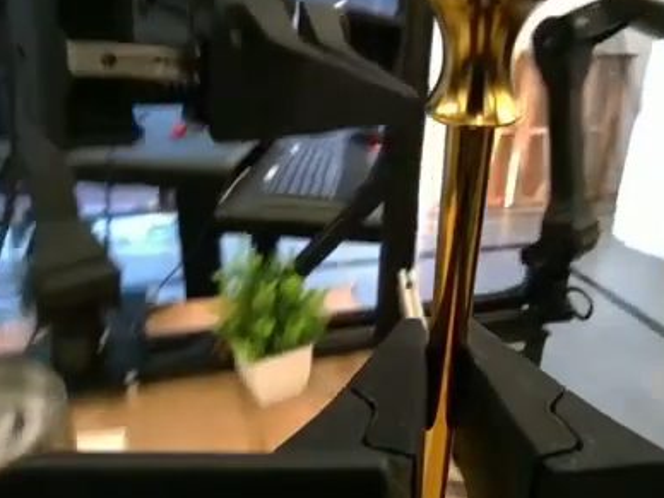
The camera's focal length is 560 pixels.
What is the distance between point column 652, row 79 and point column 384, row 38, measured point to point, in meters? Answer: Estimated: 3.240 m.
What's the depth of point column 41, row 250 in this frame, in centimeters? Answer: The depth is 55.9 cm.
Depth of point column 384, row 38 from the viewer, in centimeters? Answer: 29.3 cm or so.
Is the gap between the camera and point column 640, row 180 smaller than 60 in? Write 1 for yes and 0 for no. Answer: 0
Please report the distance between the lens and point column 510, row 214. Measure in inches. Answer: It's about 144.4 in away.
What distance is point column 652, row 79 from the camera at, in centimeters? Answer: 289.3 cm from the camera.
